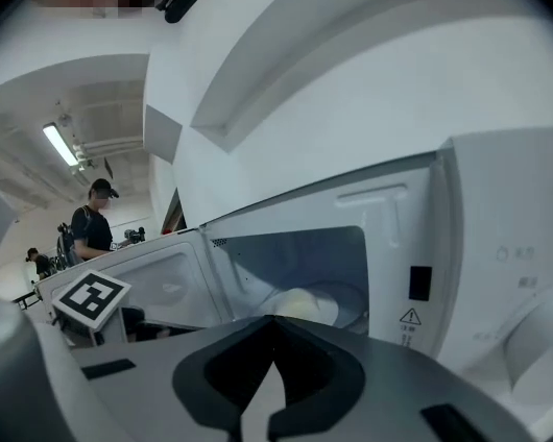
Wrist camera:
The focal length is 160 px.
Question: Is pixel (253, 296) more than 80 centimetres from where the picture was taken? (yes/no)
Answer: No

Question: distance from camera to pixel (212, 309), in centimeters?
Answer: Approximately 27.8 centimetres

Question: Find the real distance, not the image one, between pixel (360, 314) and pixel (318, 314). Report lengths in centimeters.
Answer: Approximately 6.7 centimetres

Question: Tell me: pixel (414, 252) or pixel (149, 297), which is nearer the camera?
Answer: Pixel (414, 252)

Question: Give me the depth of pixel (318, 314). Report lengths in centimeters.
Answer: Approximately 21.8 centimetres

